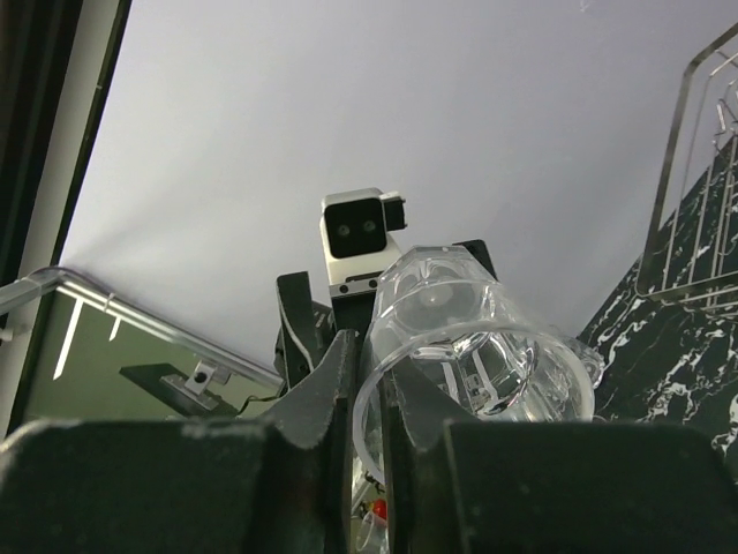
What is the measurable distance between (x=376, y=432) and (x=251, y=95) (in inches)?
29.17

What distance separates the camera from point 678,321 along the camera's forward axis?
587mm

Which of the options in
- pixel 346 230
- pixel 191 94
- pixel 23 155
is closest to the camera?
pixel 346 230

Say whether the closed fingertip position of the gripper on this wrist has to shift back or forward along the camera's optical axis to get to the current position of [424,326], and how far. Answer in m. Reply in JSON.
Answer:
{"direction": "back", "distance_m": 0.024}

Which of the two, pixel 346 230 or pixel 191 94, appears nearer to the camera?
pixel 346 230

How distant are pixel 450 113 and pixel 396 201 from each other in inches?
19.17

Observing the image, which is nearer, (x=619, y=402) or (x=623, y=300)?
(x=619, y=402)

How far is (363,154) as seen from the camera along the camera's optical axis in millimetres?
768

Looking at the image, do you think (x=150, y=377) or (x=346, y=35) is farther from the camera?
(x=150, y=377)

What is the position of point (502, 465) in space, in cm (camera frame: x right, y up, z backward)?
(0.9, -1.3, -3.3)

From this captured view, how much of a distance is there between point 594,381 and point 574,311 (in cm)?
18.6

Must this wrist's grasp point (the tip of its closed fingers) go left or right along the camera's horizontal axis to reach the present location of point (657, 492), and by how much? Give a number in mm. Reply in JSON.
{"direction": "right", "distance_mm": 22}

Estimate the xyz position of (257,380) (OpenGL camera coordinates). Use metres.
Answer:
(-0.230, -0.195, -0.894)

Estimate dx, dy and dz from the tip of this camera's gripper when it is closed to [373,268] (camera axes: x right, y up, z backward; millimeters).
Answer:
(1, 29, -162)

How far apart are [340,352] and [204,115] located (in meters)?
0.76

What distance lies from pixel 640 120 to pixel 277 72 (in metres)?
0.59

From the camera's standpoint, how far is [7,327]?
251.1cm

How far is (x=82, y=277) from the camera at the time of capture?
2.867 ft

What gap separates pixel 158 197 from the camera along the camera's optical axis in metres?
0.82

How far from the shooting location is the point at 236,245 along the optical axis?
2.758 feet

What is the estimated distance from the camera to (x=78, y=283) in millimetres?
860

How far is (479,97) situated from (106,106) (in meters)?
0.63

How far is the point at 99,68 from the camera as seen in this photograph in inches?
80.42

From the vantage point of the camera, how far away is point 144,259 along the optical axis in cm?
86.3

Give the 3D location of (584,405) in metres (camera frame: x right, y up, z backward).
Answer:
(0.057, -0.033, -0.121)

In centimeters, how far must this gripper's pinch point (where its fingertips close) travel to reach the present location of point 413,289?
2.3

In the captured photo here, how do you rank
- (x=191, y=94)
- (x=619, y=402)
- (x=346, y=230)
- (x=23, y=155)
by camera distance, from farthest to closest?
(x=23, y=155) → (x=191, y=94) → (x=619, y=402) → (x=346, y=230)
